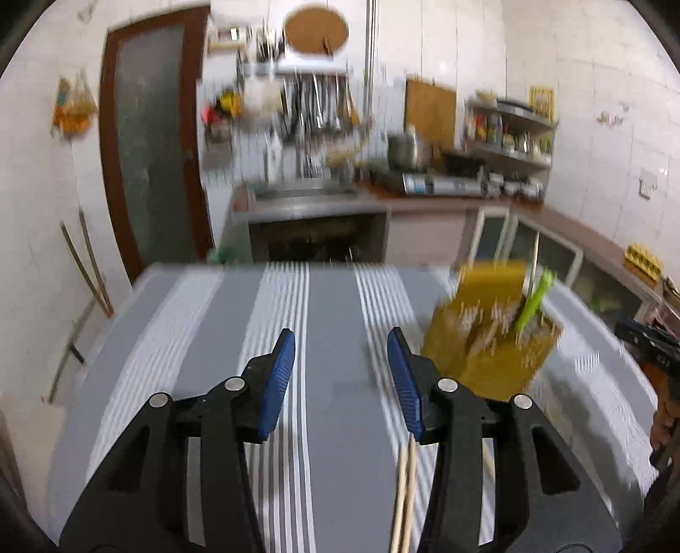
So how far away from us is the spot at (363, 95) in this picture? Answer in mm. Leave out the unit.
1259
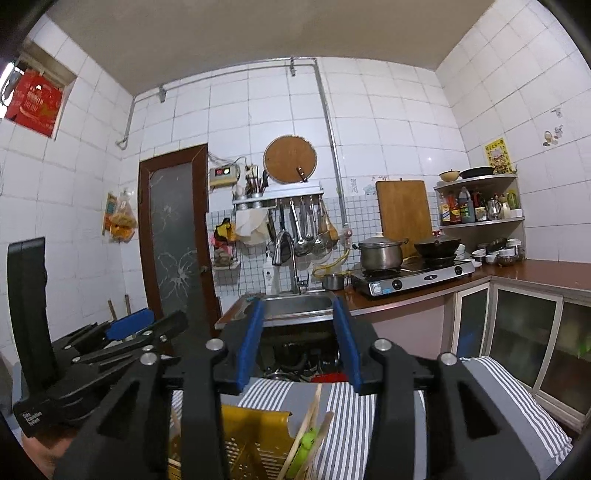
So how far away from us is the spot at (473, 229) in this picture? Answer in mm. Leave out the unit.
1486
